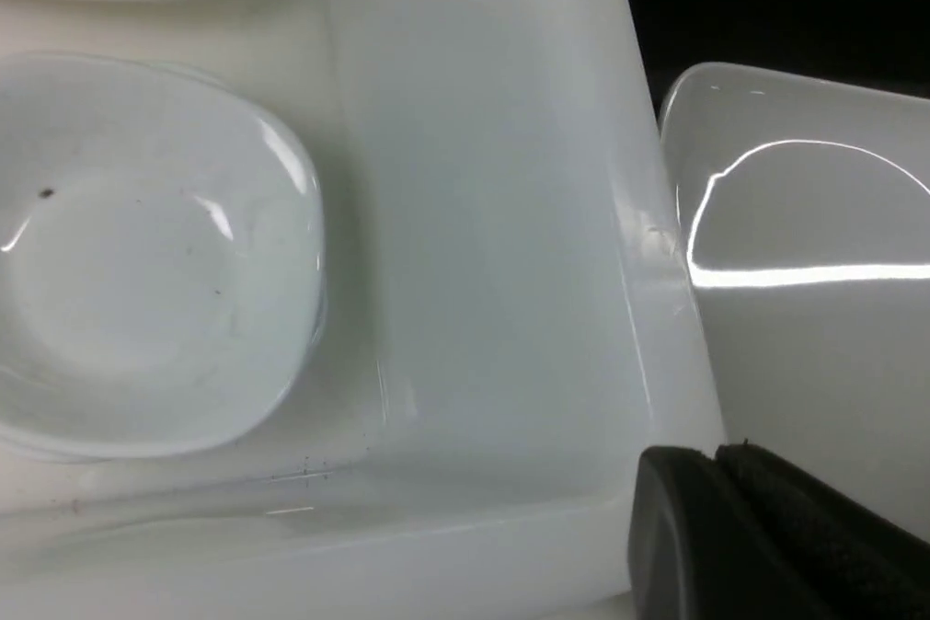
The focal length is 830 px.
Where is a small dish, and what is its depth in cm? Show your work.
Location: (105, 251)
Edges: (96, 456), (122, 61)
Size in the image = √((122 - 96)² + (456 - 61)²) = 396 px
Actual size ≈ 12.8 cm
Distance from the camera = focal length · actual size / size in the image = 830 · 12.8 / 396 = 26.8 cm
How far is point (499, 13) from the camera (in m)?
0.232
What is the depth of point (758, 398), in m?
0.368
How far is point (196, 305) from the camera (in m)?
0.289
